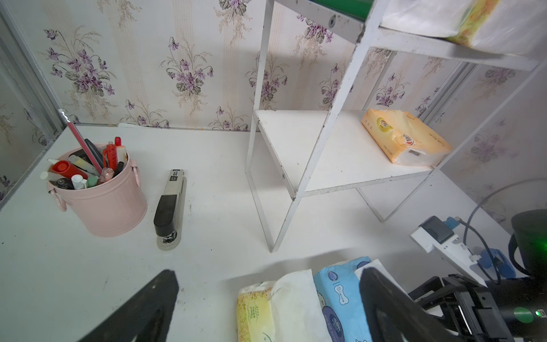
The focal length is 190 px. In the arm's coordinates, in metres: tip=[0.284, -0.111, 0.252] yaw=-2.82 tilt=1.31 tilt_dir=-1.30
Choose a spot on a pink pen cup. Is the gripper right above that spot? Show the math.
Pink pen cup: at (100, 195)
Going straight down, the gripper lands: below the picture
Error right in the picture ≈ -0.208 m
Error up in the picture ≈ 0.135 m
Picture right, in the arm's axes = (cos(yaw), sin(yaw)) = (cos(-2.82), sin(-2.82)) = (-0.949, -0.316)
Picture up, in the arm's axes = (-sin(yaw), cos(yaw)) = (0.316, -0.949)
Move = error right * picture right + error up * picture up = -0.208 * (-0.949, -0.316) + 0.135 * (0.316, -0.949) = (0.240, -0.062) m
Target = tip + move = (0.284, -0.111) + (0.240, -0.062) = (0.524, -0.173) m
Distance to move = sqrt(0.240^2 + (-0.062)^2) = 0.248 m
Lined up (within 0.02 m)? 0.248 >= 0.02, so no
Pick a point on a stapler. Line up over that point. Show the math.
Stapler: at (169, 204)
Going straight down, the gripper lands: below the picture
Error right in the picture ≈ -0.134 m
Error up in the picture ≈ 0.164 m
Picture right, in the arm's axes = (cos(yaw), sin(yaw)) = (cos(-2.82), sin(-2.82)) = (-0.949, -0.316)
Picture up, in the arm's axes = (-sin(yaw), cos(yaw)) = (0.316, -0.949)
Move = error right * picture right + error up * picture up = -0.134 * (-0.949, -0.316) + 0.164 * (0.316, -0.949) = (0.179, -0.113) m
Target = tip + move = (0.284, -0.111) + (0.179, -0.113) = (0.463, -0.224) m
Distance to move = sqrt(0.179^2 + (-0.113)^2) = 0.212 m
Already lined up (within 0.02 m)? 0.212 >= 0.02, so no
